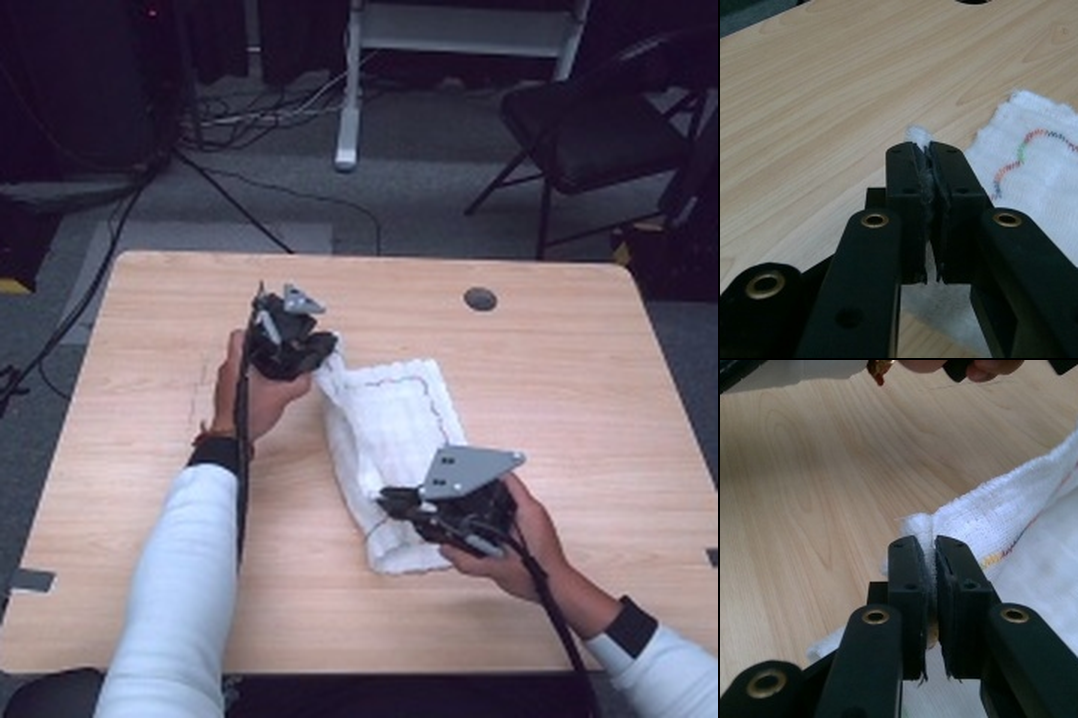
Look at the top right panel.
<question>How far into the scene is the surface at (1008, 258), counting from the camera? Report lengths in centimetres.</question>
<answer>about 6.2 centimetres</answer>
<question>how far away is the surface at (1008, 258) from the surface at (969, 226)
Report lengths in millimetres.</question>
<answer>about 20 millimetres</answer>
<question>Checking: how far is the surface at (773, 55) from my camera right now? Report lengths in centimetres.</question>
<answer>about 25.9 centimetres</answer>
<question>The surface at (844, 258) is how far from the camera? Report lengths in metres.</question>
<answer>about 0.061 metres</answer>
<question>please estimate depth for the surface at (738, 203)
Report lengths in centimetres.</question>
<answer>about 18.7 centimetres</answer>
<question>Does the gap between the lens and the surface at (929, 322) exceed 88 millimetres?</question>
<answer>yes</answer>
